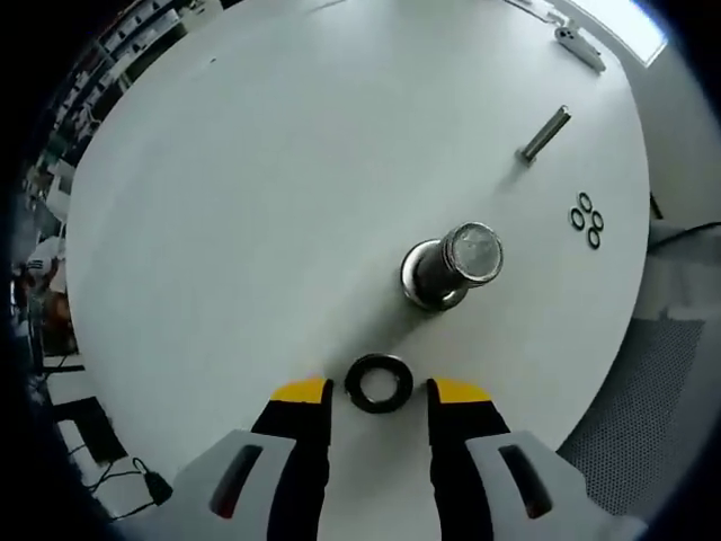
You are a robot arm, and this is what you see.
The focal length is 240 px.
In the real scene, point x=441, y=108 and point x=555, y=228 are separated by 12 centimeters, point to point.
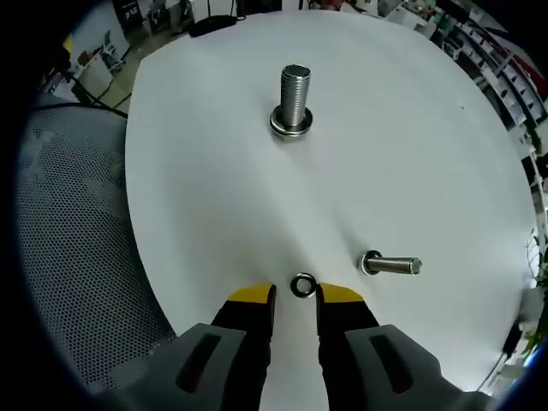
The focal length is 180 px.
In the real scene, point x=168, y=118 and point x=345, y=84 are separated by 22 centimeters, point to point.
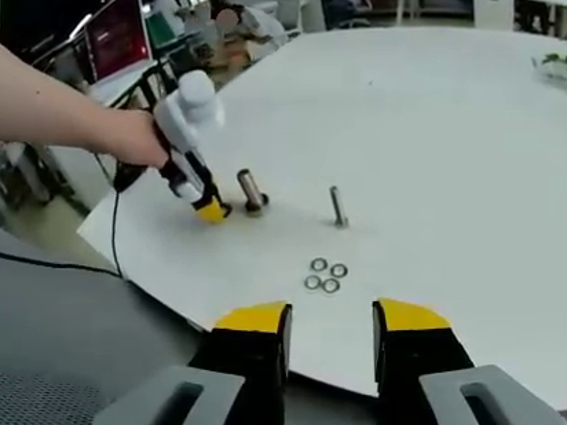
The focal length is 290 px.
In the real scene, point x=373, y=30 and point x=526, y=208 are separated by 99 centimeters, point to point.
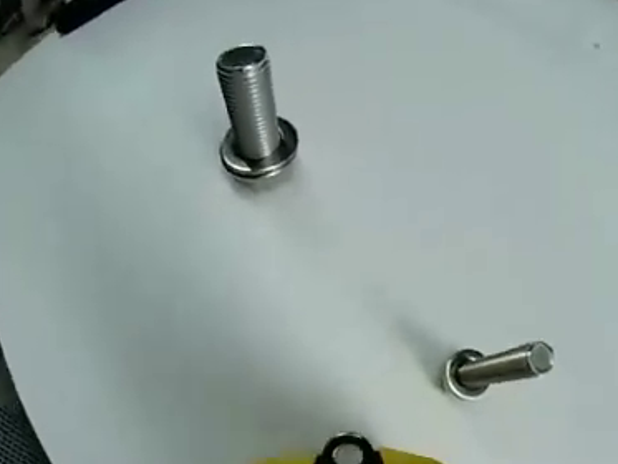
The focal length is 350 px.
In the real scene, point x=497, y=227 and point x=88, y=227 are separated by 21 centimeters, point to point.
